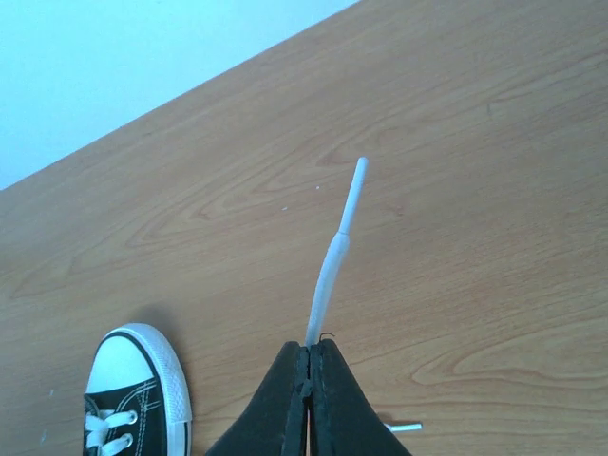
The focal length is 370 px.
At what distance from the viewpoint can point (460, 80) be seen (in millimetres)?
317

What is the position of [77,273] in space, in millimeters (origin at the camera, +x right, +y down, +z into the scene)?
(-269, 54, 437)

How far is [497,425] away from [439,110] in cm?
23.6

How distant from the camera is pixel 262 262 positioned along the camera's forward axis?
0.330 metres

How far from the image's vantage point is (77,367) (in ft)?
1.234

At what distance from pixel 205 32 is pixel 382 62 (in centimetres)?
20.9

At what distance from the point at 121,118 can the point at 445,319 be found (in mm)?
488

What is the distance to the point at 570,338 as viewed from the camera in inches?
8.51

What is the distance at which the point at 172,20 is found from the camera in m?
0.407

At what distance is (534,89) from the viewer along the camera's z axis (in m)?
0.286

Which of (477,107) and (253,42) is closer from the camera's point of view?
(477,107)

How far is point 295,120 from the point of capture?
382 millimetres

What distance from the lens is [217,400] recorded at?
0.973ft

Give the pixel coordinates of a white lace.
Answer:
(332, 266)

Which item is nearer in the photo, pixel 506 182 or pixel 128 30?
pixel 506 182

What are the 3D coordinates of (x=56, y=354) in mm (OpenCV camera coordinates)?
(-267, 137, 397)

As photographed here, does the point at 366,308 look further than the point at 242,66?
No

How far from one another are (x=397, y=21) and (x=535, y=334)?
31.9cm
